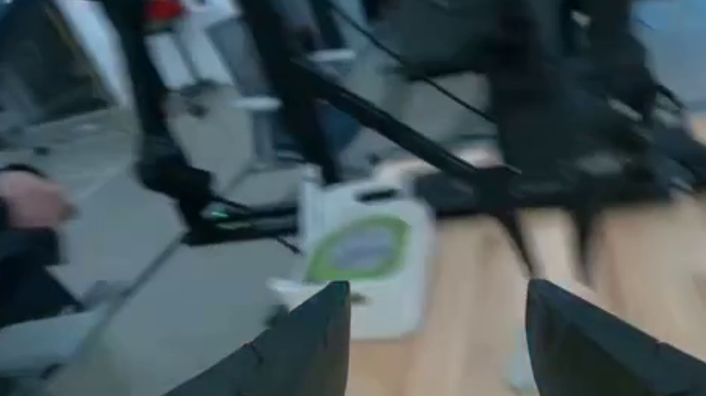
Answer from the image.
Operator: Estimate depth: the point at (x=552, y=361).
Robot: Estimated at 3.4 inches.
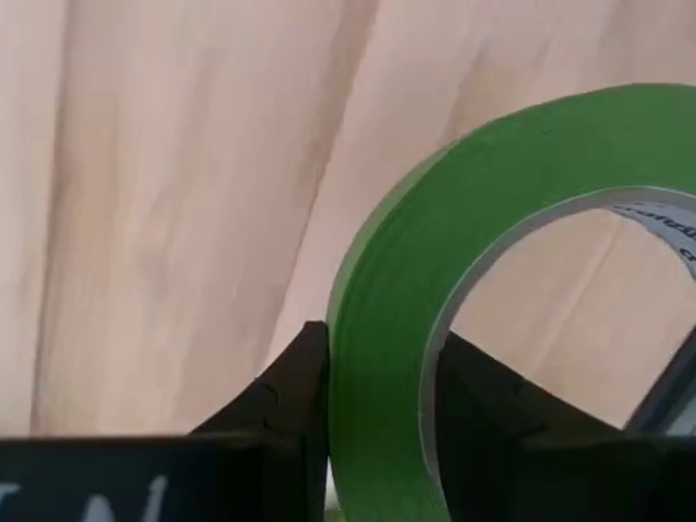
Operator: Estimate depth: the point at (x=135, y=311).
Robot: Estimated at 10.1 inches.
